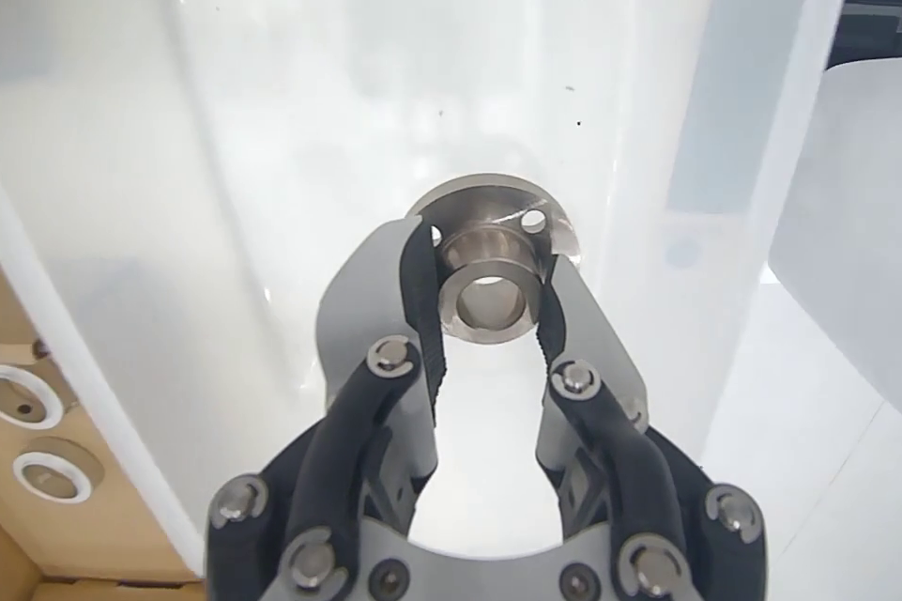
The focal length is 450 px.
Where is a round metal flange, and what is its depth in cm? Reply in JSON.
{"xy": [499, 226], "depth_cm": 12.7}
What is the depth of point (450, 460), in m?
0.295
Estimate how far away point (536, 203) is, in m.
0.128
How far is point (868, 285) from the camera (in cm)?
22.0
